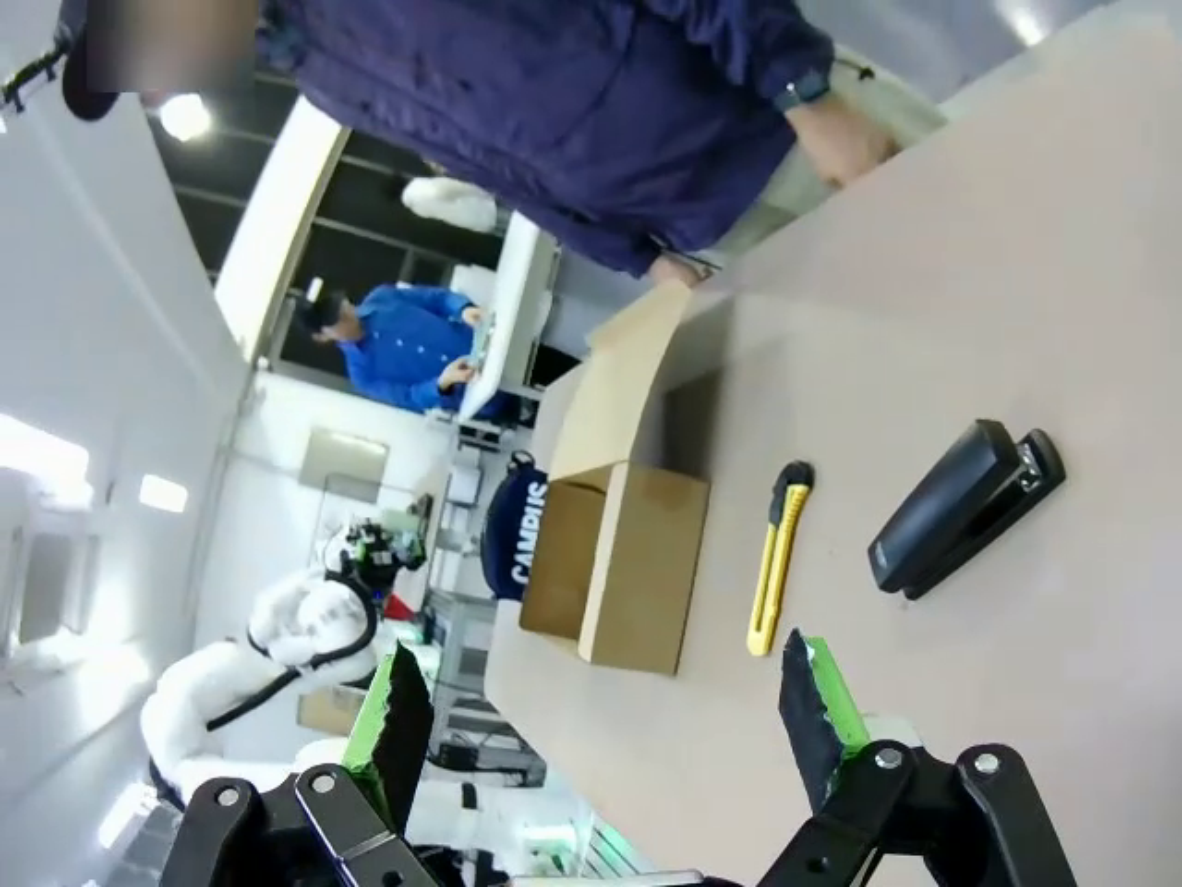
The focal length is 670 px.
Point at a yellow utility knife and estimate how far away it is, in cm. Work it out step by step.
Position in the image: (795, 481)
Endpoints: (751, 652), (799, 462)
Span in the image = sqrt((799 - 751)^2 + (652 - 462)^2) = 196 px
Real span ≈ 14.6 cm
Depth = focal length * real span / span in the image = 670 * 14.6 / 196 = 49.9 cm
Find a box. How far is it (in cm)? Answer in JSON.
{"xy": [610, 590], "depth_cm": 57.0}
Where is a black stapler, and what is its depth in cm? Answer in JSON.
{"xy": [990, 479], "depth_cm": 27.6}
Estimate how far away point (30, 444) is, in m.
2.036
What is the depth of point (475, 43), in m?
0.557
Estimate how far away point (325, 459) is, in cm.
594.6
